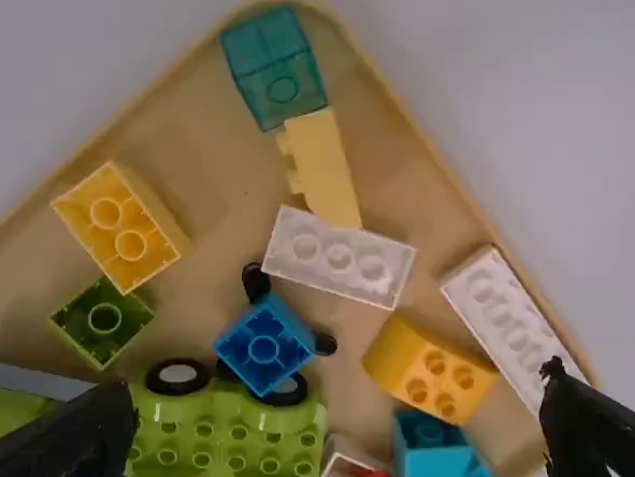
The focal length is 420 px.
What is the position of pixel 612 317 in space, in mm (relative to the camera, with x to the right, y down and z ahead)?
(157, 42, 213)

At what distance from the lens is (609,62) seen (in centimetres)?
19.0

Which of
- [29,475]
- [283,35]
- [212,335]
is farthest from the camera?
[212,335]

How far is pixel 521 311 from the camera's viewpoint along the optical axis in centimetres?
19.6

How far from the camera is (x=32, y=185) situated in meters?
0.203

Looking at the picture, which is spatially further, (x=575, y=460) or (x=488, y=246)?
(x=488, y=246)

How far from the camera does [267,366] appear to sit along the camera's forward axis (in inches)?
7.40

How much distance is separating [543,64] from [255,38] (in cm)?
13.2

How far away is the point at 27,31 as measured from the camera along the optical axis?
0.628 ft

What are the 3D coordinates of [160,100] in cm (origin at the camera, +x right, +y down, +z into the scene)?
(-7.0, -6.2, 19.1)

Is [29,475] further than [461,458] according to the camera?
No

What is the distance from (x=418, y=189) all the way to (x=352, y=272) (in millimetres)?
50

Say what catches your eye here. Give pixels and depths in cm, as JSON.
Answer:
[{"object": "yellow block", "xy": [125, 226], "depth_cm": 18.1}, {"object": "curved orange-yellow block", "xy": [430, 369], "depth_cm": 19.5}, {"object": "teal block", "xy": [275, 64], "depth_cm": 16.4}]

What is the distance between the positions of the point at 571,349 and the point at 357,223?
13.4cm

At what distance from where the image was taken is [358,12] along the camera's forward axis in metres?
0.187

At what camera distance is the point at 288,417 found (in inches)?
7.46

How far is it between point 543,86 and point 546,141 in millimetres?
25

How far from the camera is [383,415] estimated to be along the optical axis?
8.66 inches
